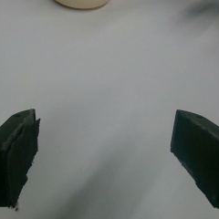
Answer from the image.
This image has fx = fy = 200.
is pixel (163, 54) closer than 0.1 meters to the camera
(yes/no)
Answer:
No
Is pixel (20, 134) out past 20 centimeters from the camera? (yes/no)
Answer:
No
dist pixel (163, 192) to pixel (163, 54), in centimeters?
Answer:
17.2 centimeters
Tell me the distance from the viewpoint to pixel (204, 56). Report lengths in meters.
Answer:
0.276 meters
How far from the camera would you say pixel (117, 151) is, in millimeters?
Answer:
177 millimeters
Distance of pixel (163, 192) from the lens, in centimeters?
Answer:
16.5 centimeters
